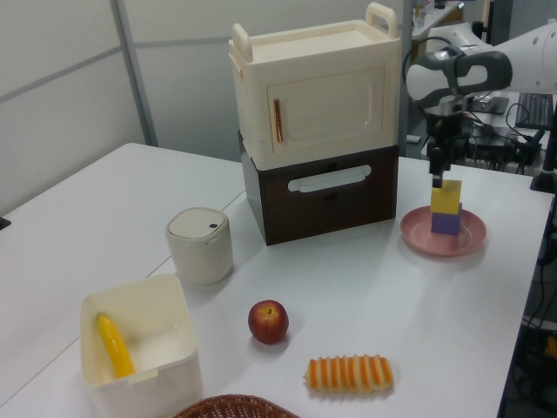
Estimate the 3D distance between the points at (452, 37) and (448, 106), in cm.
14.2
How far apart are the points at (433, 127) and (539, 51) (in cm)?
38.1
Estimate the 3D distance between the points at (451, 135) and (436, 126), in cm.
3.7
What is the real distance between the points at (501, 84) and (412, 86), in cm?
19.8
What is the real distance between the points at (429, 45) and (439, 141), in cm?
20.5
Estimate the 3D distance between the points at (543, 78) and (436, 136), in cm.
37.5
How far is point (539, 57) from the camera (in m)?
0.772
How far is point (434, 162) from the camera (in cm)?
114.4
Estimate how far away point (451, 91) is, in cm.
92.2
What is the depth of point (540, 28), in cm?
79.2
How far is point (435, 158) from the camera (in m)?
1.141
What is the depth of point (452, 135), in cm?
114.2
